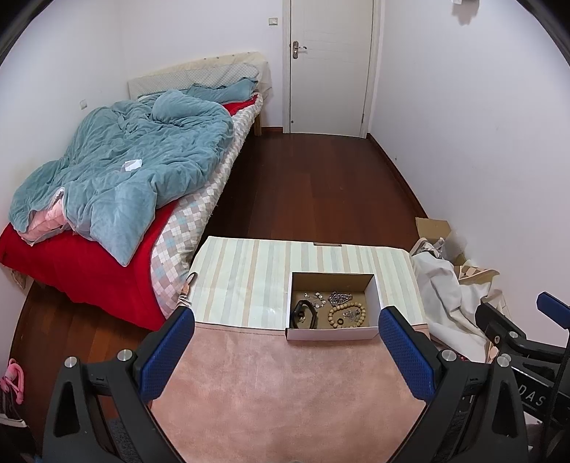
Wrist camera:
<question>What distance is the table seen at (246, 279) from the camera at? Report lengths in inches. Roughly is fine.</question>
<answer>around 20 inches</answer>
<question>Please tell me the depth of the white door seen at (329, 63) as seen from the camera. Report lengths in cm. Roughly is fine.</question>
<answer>around 172 centimeters</answer>
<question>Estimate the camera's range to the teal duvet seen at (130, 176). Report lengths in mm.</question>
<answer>around 567 millimeters</answer>
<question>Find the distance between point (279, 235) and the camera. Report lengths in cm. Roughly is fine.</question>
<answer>around 122 centimeters</answer>
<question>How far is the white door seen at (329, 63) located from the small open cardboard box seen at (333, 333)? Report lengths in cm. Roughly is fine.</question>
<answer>around 232 centimeters</answer>
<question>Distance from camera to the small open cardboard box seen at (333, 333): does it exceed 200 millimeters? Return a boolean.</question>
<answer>true</answer>
